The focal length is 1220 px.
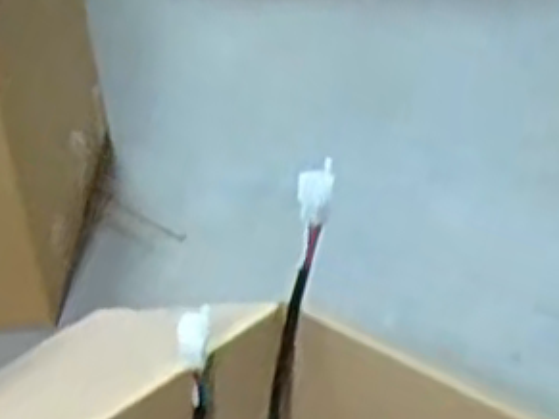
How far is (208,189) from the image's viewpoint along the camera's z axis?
1.621m

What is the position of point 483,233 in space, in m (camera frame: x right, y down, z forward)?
(0.243, 0.029, 1.480)

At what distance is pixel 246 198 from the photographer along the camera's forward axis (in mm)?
1527

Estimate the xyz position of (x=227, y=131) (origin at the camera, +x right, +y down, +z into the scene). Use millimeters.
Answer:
(-70, -104, 1632)

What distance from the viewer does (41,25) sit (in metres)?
1.558

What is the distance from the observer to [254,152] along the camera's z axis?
1.651 metres

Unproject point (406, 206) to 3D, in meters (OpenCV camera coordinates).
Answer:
(0.158, -0.003, 1.542)

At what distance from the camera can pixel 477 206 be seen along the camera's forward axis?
146.9 cm

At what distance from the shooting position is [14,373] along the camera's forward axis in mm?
824

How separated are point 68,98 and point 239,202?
290 mm

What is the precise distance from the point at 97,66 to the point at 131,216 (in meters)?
0.248

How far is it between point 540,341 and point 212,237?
435 millimetres

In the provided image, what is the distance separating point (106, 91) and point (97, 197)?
233 mm

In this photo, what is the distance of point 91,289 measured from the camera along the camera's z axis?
1525 millimetres

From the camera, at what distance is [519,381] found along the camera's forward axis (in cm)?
128.5

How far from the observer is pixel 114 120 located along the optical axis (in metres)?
1.734
